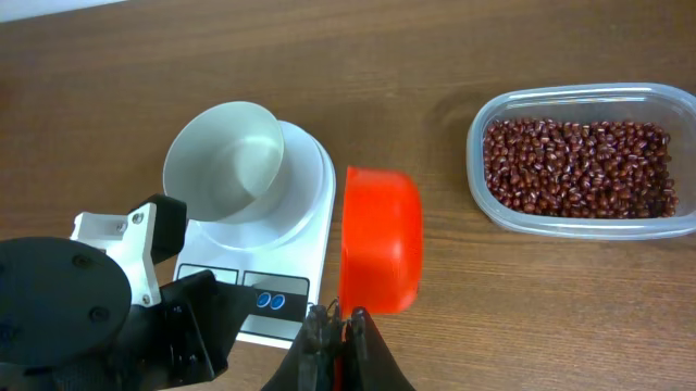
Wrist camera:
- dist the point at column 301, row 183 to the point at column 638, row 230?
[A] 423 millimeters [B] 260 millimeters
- B
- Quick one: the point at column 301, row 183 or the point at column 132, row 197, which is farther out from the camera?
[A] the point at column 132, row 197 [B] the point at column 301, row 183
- A
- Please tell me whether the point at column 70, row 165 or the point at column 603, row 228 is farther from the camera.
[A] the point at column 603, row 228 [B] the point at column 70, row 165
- B
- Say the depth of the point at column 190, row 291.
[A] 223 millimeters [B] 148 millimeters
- A
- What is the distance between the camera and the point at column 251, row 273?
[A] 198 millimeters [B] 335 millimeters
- B
